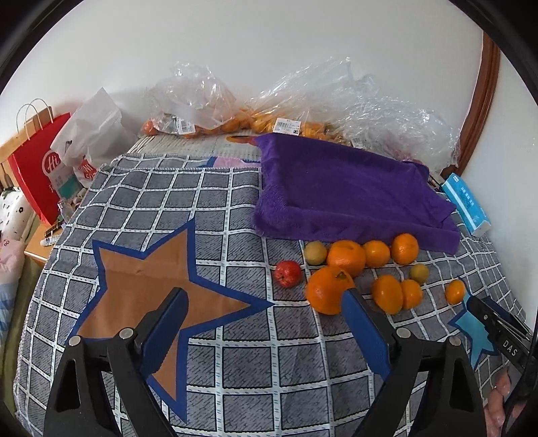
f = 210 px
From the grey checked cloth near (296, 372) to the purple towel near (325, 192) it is 23.8 cm.
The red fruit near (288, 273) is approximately 2.6 cm in width.
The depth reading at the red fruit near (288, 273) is 17.7 cm.
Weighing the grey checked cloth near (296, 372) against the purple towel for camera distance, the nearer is the grey checked cloth.
